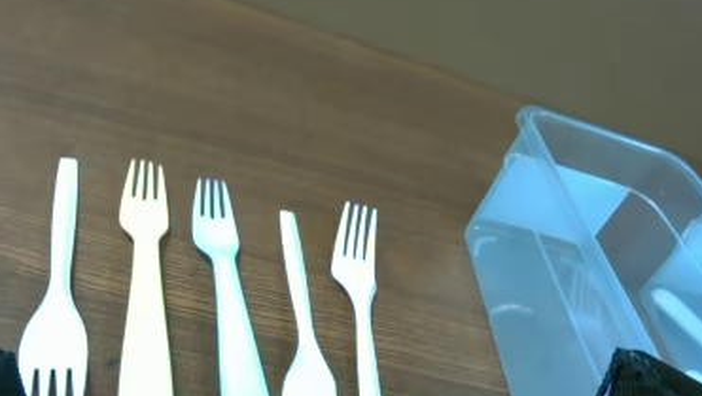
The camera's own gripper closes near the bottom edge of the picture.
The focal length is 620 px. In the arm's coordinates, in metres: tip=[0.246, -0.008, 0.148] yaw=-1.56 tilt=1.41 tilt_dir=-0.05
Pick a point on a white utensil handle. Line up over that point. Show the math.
White utensil handle: at (142, 389)
Where the gripper would land: below the image
Offset right in the image ≈ -0.019 m
Offset up in the image ≈ 0.093 m
Image right, in the arm's axes = (cos(yaw), sin(yaw)) = (cos(-1.56), sin(-1.56)) = (0.011, -1.000)
Image up, in the arm's axes = (-sin(yaw), cos(yaw)) = (1.000, 0.011)
Move = offset right × image right + offset up × image up = -0.019 × (0.011, -1.000) + 0.093 × (1.000, 0.011) = (0.093, 0.020) m
New position = tip + move = (0.246, -0.008) + (0.093, 0.020) = (0.339, 0.012) m
Distance to move = √(0.093² + 0.020²) = 0.095 m
Already lined up (within 0.02 m)? 0.095 ≥ 0.02, so no
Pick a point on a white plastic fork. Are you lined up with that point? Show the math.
White plastic fork: at (55, 332)
Where the gripper would land: below the image
Offset right in the image ≈ -0.061 m
Offset up in the image ≈ 0.111 m
Image right, in the arm's axes = (cos(yaw), sin(yaw)) = (cos(-1.56), sin(-1.56)) = (0.011, -1.000)
Image up, in the arm's axes = (-sin(yaw), cos(yaw)) = (1.000, 0.011)
Move = offset right × image right + offset up × image up = -0.061 × (0.011, -1.000) + 0.111 × (1.000, 0.011) = (0.110, 0.062) m
New position = tip + move = (0.246, -0.008) + (0.110, 0.062) = (0.356, 0.054) m
Distance to move = √(0.110² + 0.062²) = 0.126 m
Lined up (within 0.02 m)? 0.126 ≥ 0.02, so no
